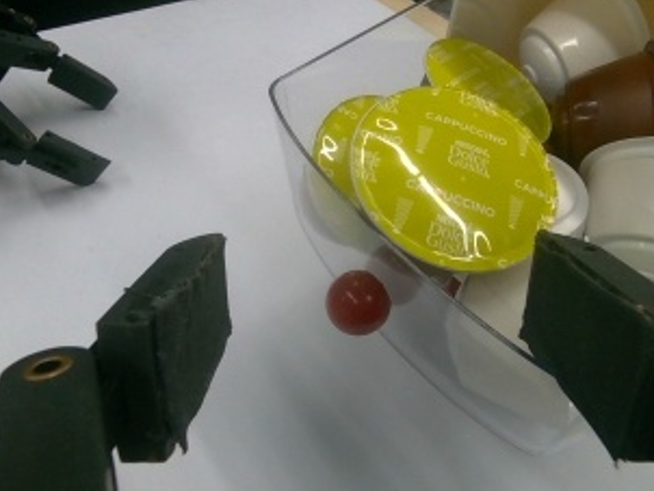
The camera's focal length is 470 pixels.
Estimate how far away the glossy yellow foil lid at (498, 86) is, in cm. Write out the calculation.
True size ≈ 4.9 cm
Edges: (428, 49), (548, 113)
Size in pixels = √((548 - 428)² + (113 - 49)²) = 136 px
Distance = focal length × true size / size in pixels = 470 × 4.9 / 136 = 16.9 cm
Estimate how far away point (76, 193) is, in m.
0.292
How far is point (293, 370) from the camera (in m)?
0.232
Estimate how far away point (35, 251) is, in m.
0.262
